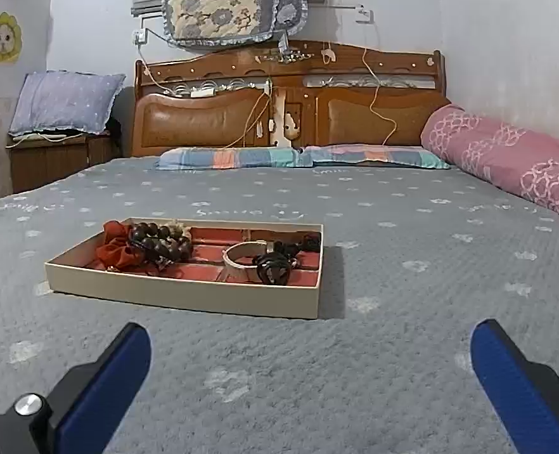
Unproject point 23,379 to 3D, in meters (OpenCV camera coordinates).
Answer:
(-0.214, 0.128, 0.255)

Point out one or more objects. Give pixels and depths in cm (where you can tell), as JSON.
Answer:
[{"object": "cream jewelry tray", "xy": [181, 290], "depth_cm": 39.2}, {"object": "dark wooden bead bracelet", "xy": [162, 239]}, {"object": "pale band bracelet", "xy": [239, 269]}, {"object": "small black hair tie", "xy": [274, 268]}, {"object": "rust-red scrunchie", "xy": [116, 250], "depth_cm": 49.1}, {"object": "wooden headboard", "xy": [289, 110], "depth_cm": 200.8}]

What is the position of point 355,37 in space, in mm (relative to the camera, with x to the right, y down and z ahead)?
(425, -1081, 2020)

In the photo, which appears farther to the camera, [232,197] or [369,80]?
[369,80]

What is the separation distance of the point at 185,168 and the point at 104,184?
436 mm

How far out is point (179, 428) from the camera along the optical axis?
0.751 feet

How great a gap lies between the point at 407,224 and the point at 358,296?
332 millimetres

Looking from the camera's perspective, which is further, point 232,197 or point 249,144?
point 249,144

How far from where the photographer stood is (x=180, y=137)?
2005mm

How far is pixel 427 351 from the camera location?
1.006ft

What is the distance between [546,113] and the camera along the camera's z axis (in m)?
1.104

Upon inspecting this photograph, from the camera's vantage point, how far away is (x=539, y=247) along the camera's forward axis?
527mm

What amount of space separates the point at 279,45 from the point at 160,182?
1066 mm

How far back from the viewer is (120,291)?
0.405 meters

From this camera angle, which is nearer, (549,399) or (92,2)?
(549,399)

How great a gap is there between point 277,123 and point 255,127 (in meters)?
0.119

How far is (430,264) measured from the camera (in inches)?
19.72

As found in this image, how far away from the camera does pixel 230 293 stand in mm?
384
